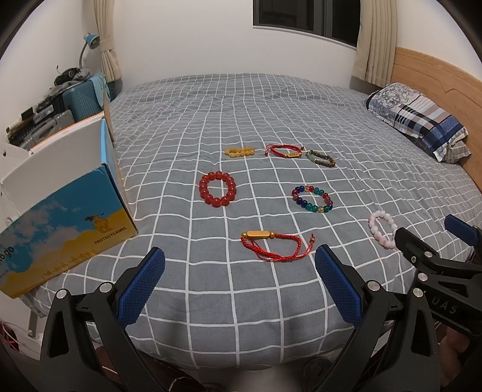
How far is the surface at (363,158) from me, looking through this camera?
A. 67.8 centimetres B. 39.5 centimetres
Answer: B
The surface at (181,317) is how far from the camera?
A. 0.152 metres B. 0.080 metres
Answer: A
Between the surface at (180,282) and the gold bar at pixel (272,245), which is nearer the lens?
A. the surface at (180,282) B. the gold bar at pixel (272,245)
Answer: A
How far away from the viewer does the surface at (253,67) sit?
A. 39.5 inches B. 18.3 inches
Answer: A
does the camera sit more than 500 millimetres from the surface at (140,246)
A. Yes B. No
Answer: B
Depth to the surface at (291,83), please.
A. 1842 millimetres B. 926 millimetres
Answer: B
